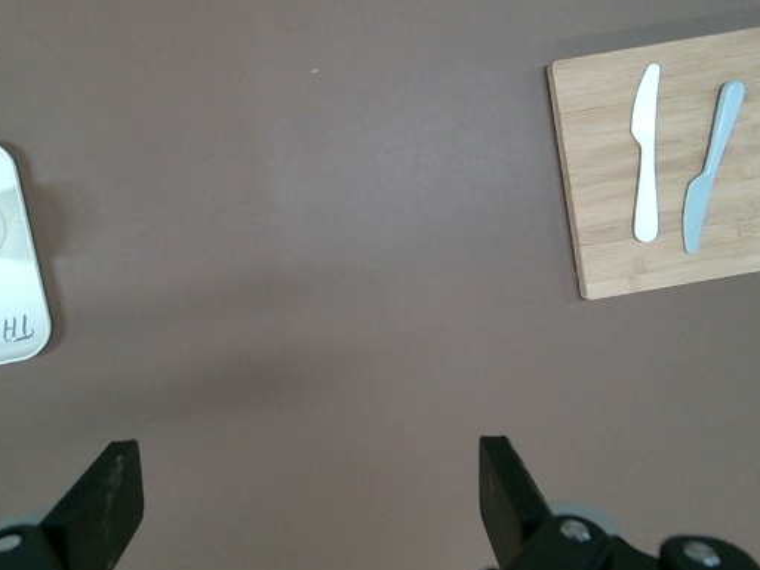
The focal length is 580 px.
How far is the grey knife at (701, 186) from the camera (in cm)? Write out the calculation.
Actual size ≈ 17.0 cm
Edges: (684, 245), (734, 80)
Apparent size = √((734 − 684)² + (245 − 80)²) = 172 px
Depth = focal length × actual size / apparent size = 580 × 17.0 / 172 = 57.3 cm
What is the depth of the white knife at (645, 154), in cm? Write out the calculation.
Actual size ≈ 16.8 cm
Edges: (645, 71), (645, 242)
Apparent size = 242 − 71 = 171 px
Depth = focal length × actual size / apparent size = 580 × 16.8 / 171 = 57.0 cm
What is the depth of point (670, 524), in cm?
59.3
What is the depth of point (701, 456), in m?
0.591
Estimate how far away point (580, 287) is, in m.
0.579
